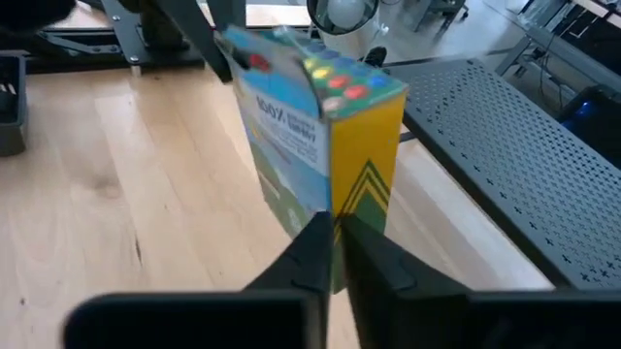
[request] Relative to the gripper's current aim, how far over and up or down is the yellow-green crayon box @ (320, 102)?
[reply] left 0.7 centimetres / up 4.3 centimetres
